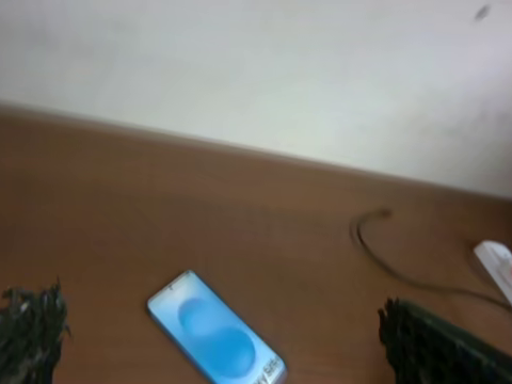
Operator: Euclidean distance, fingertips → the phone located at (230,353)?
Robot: About 31.7 cm
